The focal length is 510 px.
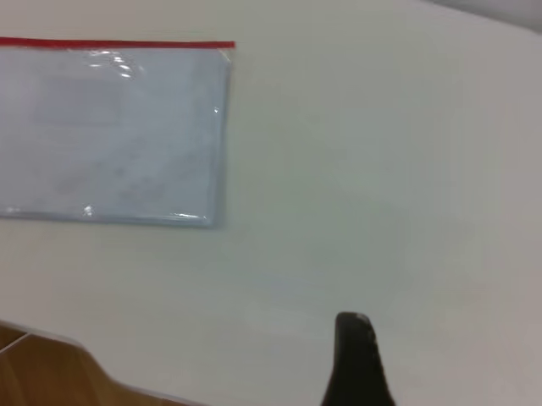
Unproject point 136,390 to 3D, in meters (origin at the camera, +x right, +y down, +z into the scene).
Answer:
(-0.108, 0.153, 0.433)

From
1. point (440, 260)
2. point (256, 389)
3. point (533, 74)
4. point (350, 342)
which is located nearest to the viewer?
point (350, 342)

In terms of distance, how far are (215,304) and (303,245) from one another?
10.6cm

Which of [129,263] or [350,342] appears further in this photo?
[129,263]

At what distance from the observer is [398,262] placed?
1.687ft

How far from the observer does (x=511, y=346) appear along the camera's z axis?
0.485m

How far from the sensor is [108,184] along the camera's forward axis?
0.521 m

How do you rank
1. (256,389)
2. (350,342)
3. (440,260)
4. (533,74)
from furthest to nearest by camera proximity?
(533,74) > (440,260) > (256,389) > (350,342)

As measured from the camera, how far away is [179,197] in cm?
52.3

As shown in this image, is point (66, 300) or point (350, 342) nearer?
point (350, 342)

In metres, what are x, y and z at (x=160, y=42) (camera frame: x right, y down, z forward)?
(-0.127, -0.197, 0.620)

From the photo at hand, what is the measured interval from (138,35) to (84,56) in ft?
0.230

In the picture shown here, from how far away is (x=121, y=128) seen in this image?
0.556m

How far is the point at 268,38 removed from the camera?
645 mm

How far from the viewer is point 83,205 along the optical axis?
50.7 centimetres

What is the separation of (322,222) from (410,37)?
306mm

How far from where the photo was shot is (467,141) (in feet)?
1.966

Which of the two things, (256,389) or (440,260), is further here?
(440,260)

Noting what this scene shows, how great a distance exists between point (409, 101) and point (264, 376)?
367 millimetres

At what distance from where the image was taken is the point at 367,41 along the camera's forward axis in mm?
661

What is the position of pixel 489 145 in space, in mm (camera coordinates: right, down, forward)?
(258, -72, 600)

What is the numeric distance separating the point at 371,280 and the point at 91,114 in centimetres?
34.3

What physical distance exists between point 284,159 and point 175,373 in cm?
24.7
